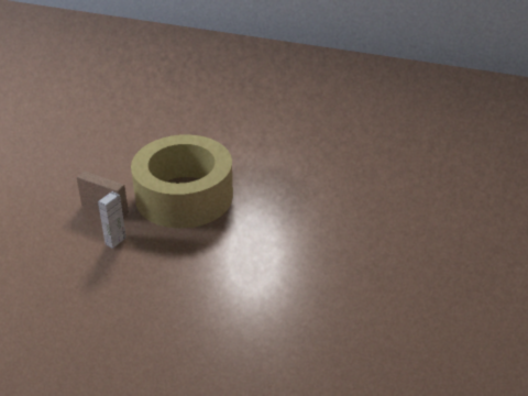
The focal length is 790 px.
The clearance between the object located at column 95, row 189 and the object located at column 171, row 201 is 1.1 cm.
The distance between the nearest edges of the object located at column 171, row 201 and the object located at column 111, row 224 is 3.7 cm.
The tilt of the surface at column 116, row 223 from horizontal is 90 degrees.
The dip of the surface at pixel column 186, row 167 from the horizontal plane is 90 degrees.
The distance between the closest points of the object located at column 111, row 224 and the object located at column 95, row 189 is 2.4 cm.
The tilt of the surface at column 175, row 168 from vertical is 0 degrees.
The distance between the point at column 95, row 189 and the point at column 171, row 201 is 9.3 cm.
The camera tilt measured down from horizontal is 38 degrees.
